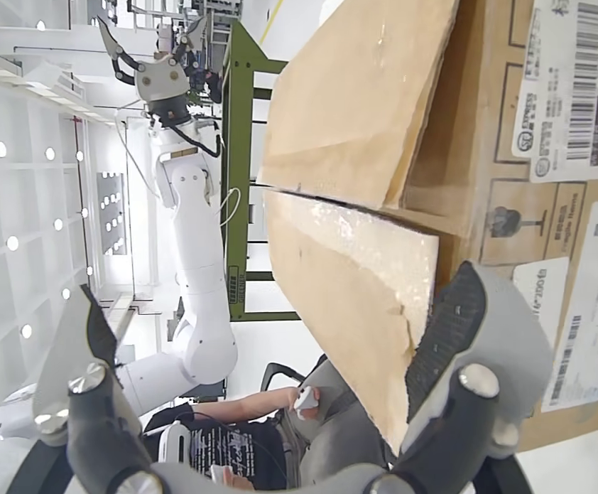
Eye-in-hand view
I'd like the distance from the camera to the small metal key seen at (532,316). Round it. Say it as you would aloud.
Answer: No small metal key in view.
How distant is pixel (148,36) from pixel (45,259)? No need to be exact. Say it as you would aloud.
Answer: Four thousand one hundred twenty-nine millimetres.
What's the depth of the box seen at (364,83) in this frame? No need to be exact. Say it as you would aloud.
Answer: One hundred seventy millimetres.
